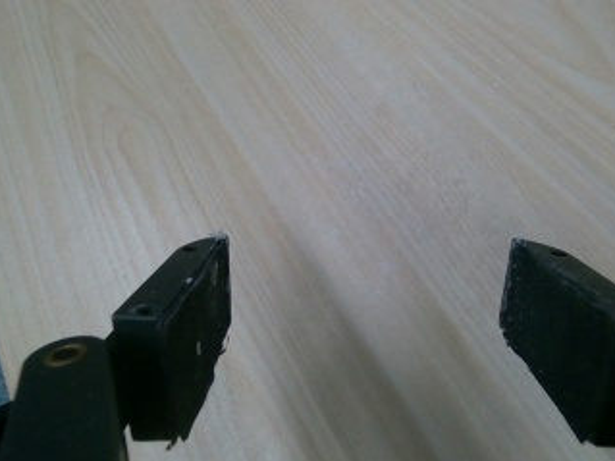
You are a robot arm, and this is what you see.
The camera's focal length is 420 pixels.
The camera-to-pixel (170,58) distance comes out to 19 centimetres.
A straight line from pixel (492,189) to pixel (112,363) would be 13 centimetres long.
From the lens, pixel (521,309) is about 9 centimetres away.
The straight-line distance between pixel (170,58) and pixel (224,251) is 13 centimetres.
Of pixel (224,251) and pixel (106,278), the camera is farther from pixel (106,278).
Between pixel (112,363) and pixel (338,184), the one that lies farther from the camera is pixel (338,184).
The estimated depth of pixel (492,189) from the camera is 14 centimetres.
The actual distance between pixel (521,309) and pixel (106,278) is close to 14 centimetres.
